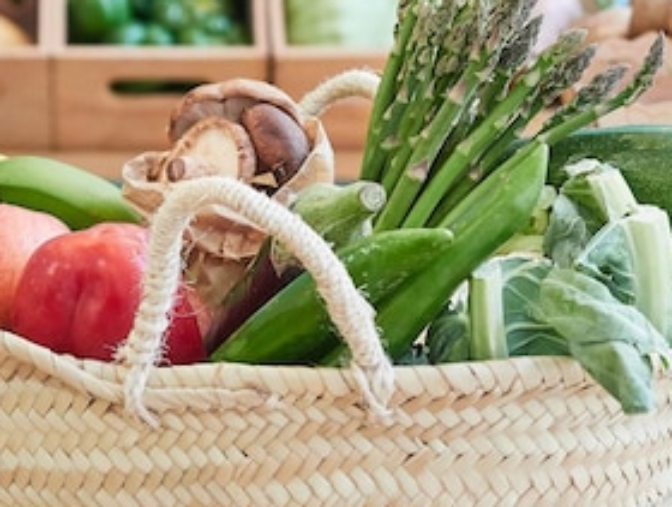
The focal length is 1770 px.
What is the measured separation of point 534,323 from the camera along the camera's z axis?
3.26 feet

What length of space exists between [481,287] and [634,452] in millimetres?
129

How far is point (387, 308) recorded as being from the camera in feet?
3.26

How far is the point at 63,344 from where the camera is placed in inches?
38.5

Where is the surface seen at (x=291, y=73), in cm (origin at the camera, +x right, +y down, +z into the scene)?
(-7, -28, 276)

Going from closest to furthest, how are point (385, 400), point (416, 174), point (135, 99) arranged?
point (385, 400) → point (416, 174) → point (135, 99)

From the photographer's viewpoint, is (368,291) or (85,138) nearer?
(368,291)

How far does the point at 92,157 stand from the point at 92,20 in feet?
0.74

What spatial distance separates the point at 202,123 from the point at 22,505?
26 cm

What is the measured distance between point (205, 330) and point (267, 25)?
72.4 inches

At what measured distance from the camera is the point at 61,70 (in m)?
2.76

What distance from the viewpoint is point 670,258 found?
1.03 m

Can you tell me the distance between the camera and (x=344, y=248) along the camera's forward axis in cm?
99

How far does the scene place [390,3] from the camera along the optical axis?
2.93m

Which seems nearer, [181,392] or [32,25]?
[181,392]

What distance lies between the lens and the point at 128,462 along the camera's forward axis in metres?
0.93

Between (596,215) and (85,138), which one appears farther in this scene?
(85,138)

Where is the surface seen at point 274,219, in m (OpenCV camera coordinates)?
(-0.03, -0.02, 0.87)

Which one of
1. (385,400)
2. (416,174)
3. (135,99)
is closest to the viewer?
(385,400)

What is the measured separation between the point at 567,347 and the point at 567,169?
0.17 metres

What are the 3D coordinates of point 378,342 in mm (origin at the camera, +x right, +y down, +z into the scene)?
(21, 44, 889)

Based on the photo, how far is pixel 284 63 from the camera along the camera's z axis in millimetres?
2754

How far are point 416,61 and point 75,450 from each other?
303 mm
